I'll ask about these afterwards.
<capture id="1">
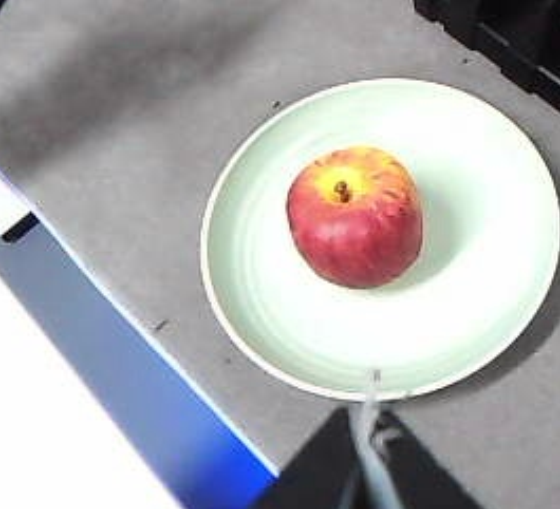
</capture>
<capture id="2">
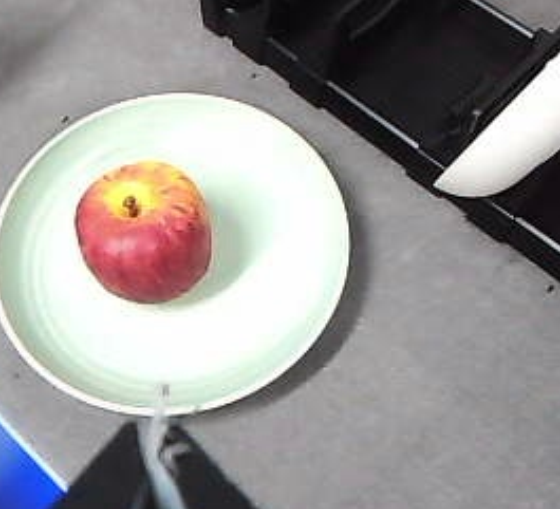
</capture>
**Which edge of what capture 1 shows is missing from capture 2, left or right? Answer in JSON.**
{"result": "left"}

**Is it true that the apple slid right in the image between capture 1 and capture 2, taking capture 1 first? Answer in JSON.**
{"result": "no"}

